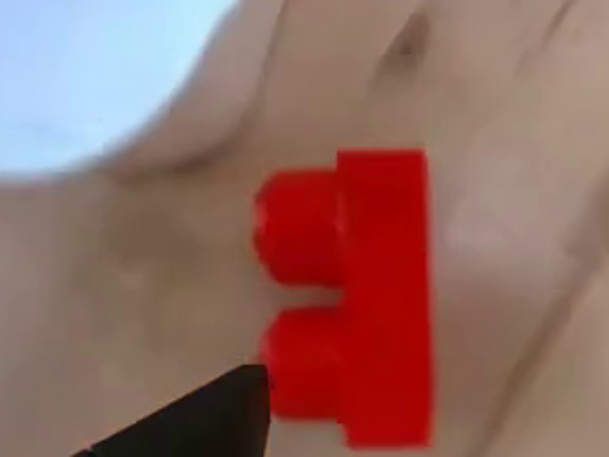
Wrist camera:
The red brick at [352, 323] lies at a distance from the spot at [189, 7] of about 88 mm.
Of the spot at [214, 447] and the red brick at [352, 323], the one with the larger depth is the red brick at [352, 323].
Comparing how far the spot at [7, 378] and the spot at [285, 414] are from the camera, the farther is the spot at [7, 378].
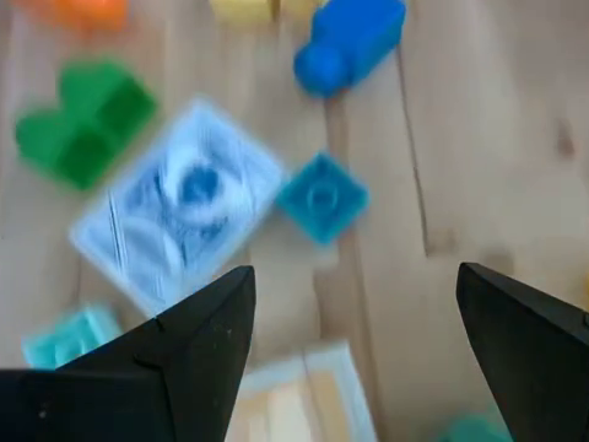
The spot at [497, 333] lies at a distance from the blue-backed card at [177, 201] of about 153 mm.
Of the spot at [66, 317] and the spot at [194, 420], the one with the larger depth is the spot at [66, 317].
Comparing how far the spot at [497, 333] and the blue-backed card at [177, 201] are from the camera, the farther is the blue-backed card at [177, 201].
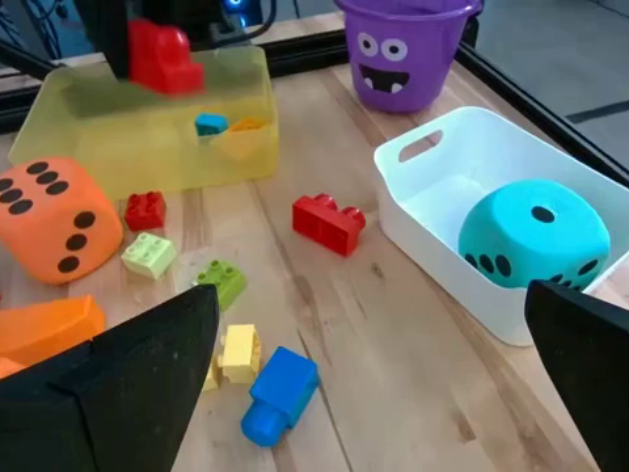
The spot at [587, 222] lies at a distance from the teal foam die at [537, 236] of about 41 mm.
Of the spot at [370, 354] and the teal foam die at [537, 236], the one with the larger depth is the spot at [370, 354].
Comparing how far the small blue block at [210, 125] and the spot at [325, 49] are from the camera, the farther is the spot at [325, 49].
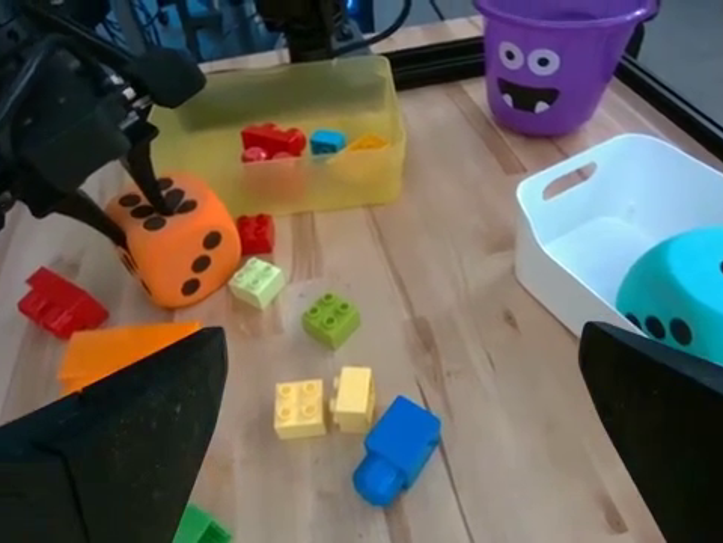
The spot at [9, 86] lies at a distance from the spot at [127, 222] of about 121 mm.
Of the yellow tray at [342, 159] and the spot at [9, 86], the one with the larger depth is the yellow tray at [342, 159].
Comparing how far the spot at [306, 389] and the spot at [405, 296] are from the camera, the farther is the spot at [405, 296].
